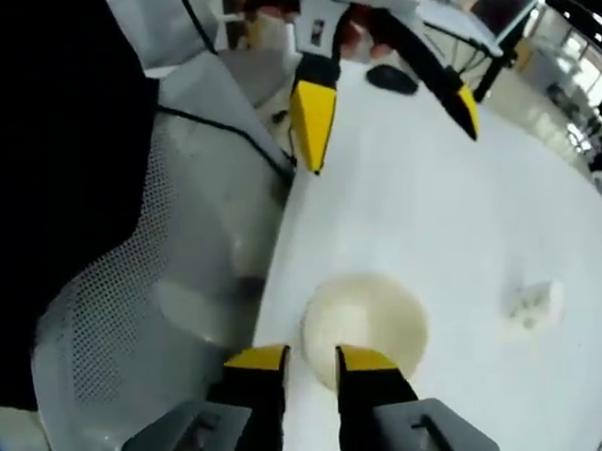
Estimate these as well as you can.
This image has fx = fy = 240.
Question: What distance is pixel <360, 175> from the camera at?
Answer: approx. 285 mm

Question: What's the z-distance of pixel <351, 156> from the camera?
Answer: approx. 297 mm

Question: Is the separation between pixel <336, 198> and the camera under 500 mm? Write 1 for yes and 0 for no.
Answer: 1

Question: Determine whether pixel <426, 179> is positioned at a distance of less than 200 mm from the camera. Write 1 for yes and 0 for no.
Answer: 0

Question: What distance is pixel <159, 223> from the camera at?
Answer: approx. 160 mm

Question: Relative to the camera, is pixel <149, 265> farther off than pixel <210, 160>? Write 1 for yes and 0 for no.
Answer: 0

